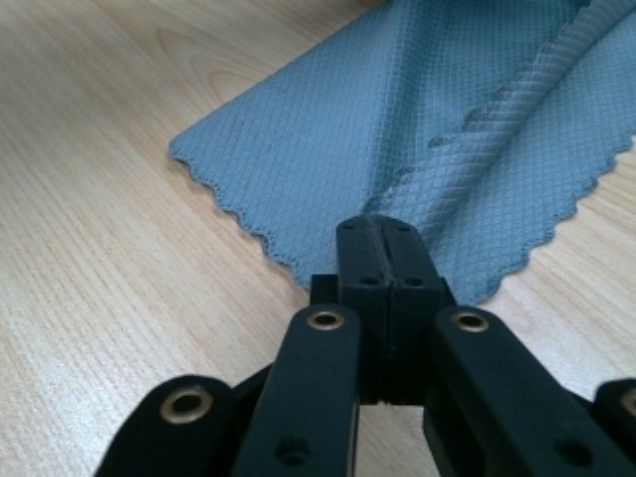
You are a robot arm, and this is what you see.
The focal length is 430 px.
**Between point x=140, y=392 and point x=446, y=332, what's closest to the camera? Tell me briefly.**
Point x=446, y=332, I think.

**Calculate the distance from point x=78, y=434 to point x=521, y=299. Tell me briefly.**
About 120 mm, straight-line.

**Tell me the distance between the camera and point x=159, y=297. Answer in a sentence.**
The depth is 126 mm.

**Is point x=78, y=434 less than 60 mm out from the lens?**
no

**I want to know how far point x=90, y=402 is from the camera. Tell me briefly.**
111 mm or so.

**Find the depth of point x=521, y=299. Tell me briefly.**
Roughly 119 mm.

